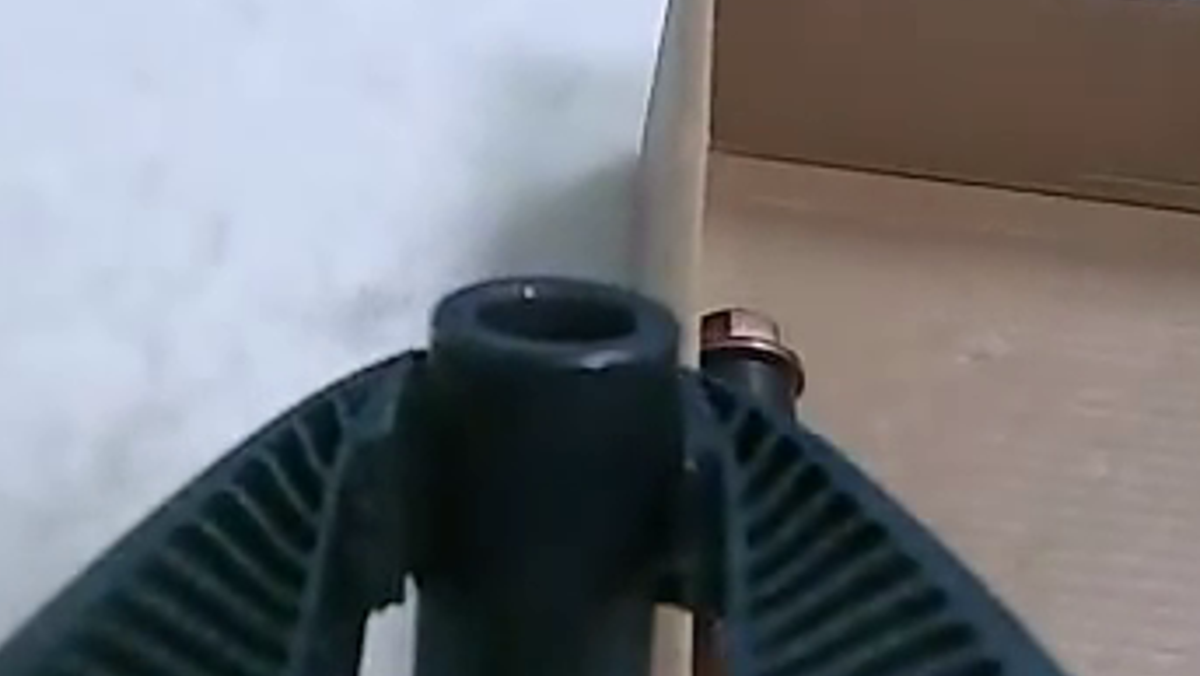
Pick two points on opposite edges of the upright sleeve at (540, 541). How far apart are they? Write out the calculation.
Physical size ≈ 2.1 cm
Edge pixels: (404, 541), (676, 541)
Apparent size = 676 − 404 = 272 px
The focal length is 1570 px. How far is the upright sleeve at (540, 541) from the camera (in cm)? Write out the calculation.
Distance from the camera = focal length × physical size / apparent size = 1570 × 2.1 / 272 = 12.1 cm
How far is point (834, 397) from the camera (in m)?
0.25
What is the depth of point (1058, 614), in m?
0.23
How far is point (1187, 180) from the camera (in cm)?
27.7
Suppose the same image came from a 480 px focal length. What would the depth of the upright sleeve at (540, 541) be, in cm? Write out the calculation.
Distance from the camera = focal length × physical size / apparent size = 480 × 2.1 / 272 = 3.7 cm
